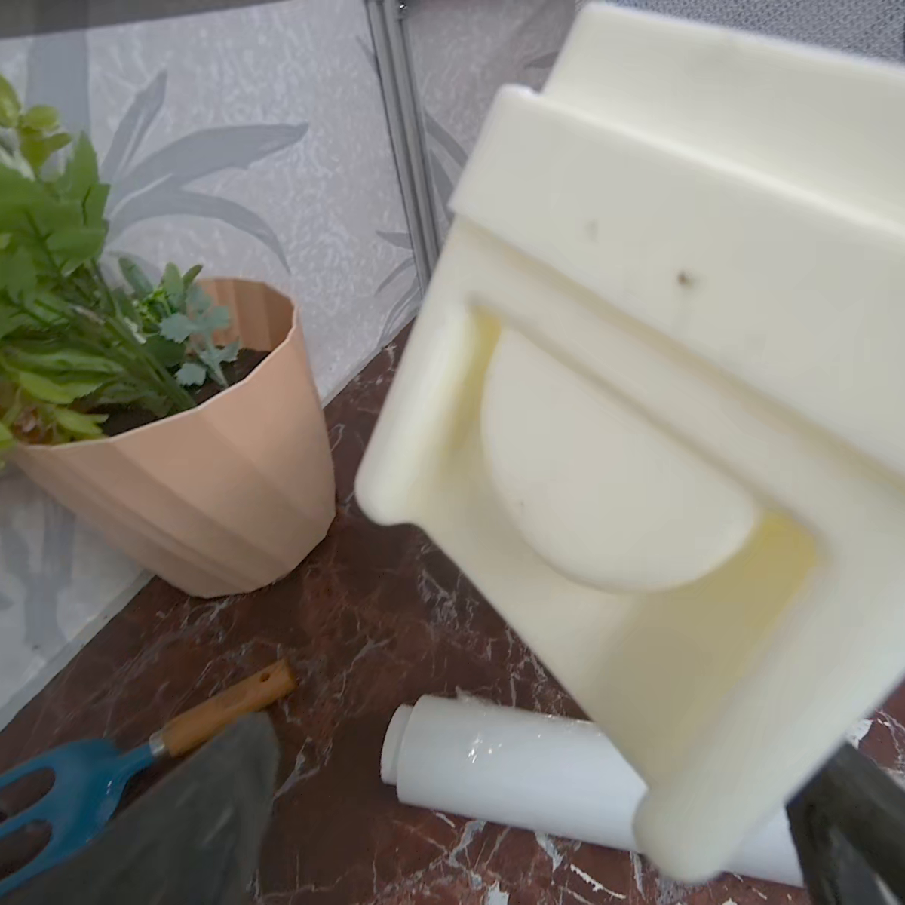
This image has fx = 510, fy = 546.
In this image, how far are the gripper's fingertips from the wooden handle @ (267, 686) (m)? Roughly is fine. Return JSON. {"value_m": 0.33}
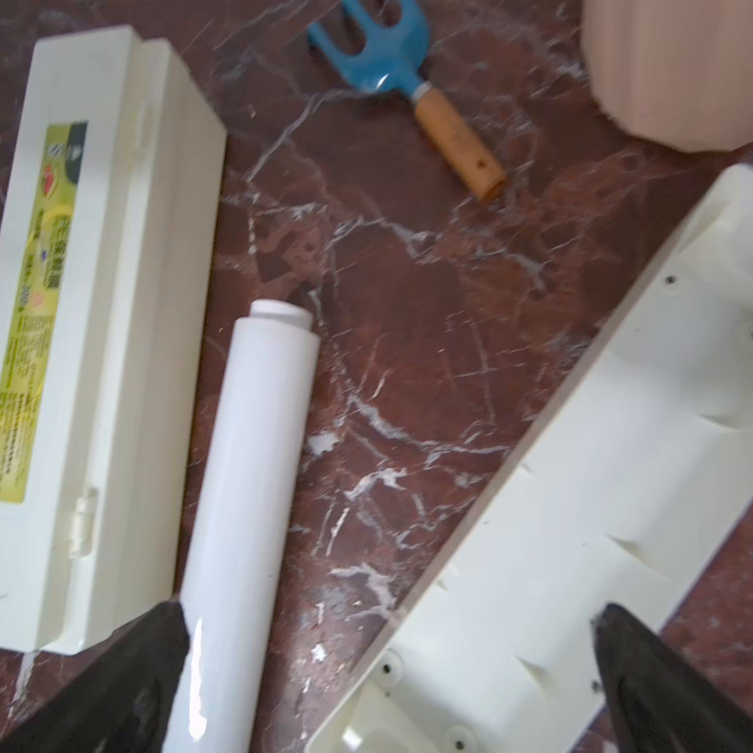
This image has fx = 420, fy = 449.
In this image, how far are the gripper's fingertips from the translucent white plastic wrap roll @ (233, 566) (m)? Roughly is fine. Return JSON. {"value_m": 0.18}
